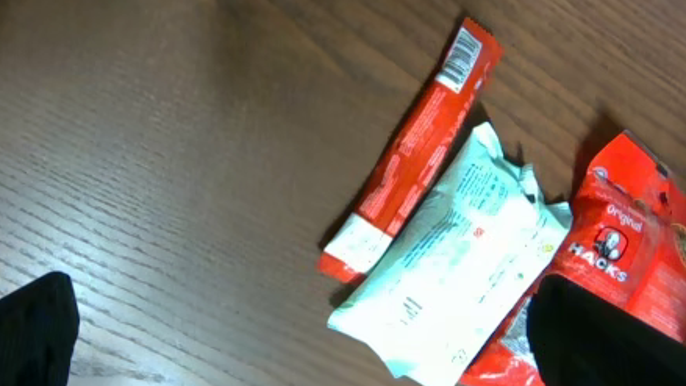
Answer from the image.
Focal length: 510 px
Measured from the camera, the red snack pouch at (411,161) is 26.8 cm away.
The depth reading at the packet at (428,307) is 25.9 cm.
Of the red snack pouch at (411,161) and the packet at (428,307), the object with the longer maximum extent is the red snack pouch.
